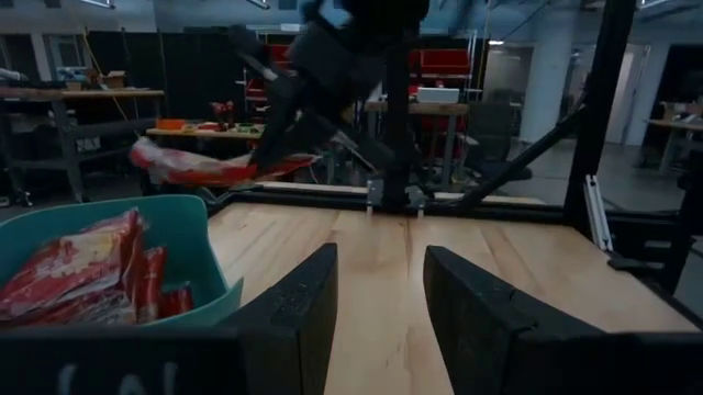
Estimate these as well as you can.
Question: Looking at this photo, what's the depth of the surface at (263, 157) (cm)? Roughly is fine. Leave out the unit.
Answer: 32

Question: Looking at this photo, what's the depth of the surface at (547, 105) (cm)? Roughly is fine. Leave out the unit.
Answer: 474

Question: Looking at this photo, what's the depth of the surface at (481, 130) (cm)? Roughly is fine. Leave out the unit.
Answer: 291

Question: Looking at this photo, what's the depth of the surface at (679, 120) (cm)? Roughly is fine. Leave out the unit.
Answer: 350

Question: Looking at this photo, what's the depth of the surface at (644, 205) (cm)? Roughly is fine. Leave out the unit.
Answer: 314

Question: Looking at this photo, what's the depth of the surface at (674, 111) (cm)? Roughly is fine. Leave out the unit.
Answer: 366

